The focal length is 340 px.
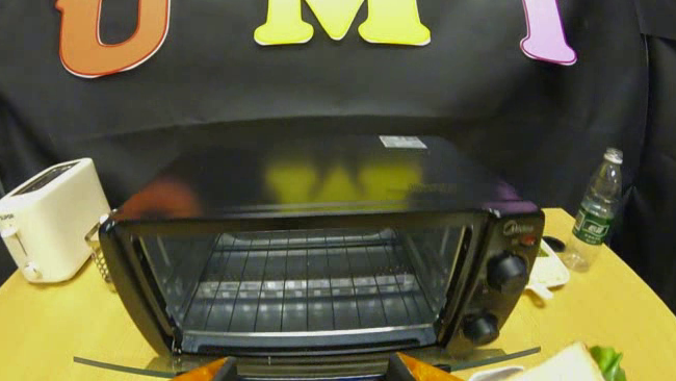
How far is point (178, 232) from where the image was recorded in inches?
7.48

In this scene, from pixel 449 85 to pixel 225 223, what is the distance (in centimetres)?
54.7

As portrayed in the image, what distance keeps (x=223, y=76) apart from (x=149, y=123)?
0.17m

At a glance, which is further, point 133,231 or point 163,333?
point 163,333

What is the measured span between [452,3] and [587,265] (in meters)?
0.58

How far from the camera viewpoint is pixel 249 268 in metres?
0.36

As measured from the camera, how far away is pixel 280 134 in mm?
591

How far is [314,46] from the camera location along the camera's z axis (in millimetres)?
549

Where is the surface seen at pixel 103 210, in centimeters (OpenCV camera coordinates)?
(-41.9, 2.7, 48.9)

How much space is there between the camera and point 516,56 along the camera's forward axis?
0.56 m

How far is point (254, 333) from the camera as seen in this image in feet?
0.87

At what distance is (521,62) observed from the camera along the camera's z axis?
1.871 feet

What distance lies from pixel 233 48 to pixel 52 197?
1.353ft

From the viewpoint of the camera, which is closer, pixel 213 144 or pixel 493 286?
pixel 493 286

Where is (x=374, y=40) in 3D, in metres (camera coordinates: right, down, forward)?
(0.070, -0.314, 0.550)

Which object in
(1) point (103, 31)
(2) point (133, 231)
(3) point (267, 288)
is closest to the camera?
(2) point (133, 231)

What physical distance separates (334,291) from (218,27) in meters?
0.54

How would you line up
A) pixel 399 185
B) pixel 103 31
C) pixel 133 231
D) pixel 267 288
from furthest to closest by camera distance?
pixel 103 31 > pixel 267 288 > pixel 399 185 > pixel 133 231

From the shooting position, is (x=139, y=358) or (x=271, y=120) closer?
(x=139, y=358)

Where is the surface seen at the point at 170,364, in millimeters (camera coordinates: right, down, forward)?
(-166, 191, 254)

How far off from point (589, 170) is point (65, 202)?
109.1 cm

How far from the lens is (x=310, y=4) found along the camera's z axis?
1.704 ft

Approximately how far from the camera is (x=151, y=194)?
0.23 meters
